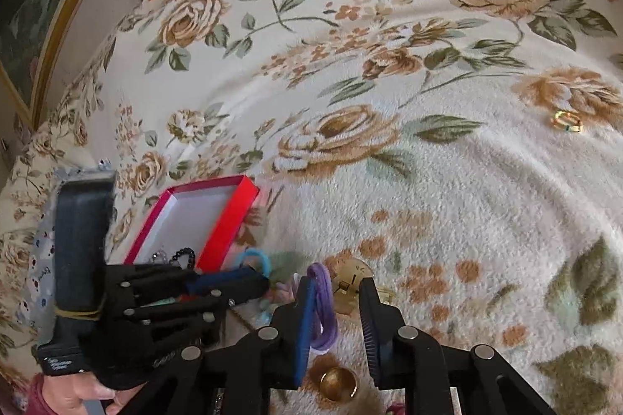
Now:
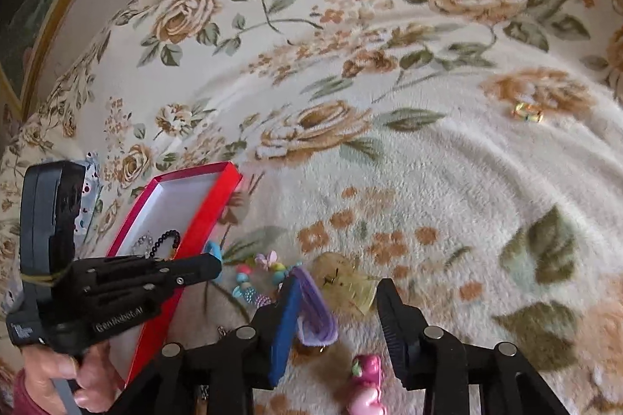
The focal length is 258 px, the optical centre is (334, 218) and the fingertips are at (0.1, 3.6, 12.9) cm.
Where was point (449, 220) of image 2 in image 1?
[492, 252]
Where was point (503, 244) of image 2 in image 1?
[549, 281]
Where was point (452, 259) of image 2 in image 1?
[496, 299]
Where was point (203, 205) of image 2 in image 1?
[218, 222]
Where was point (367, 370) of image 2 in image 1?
out of view
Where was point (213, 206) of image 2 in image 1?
[229, 223]
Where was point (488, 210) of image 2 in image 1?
[534, 240]
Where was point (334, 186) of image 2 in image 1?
[362, 207]
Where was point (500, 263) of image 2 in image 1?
[545, 303]
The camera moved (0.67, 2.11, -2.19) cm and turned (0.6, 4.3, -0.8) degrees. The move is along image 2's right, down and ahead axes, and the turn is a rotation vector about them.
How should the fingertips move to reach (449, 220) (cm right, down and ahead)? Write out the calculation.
Match in image 1: (492, 252)
Lens distortion: too large to triangulate
Depth by eye ≈ 15.4 cm
Right of the camera ≈ 7.4 cm
Down from the camera ≈ 0.1 cm
From the fingertips = (right, down, depth) - fingertips = (7.4, 0.1, 15.4) - (0.1, 3.6, 12.9) = (7.3, -3.5, 2.5) cm
Between the fingers? no
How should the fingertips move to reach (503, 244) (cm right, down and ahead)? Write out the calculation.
Match in image 1: (549, 281)
Lens distortion: too large to triangulate
Depth by eye ≈ 12.9 cm
Right of the camera ≈ 10.1 cm
Down from the camera ≈ 1.6 cm
From the fingertips = (right, down, depth) - fingertips = (10.1, 1.6, 12.9) - (0.1, 3.6, 12.9) = (10.0, -2.0, 0.0) cm
Between the fingers? no
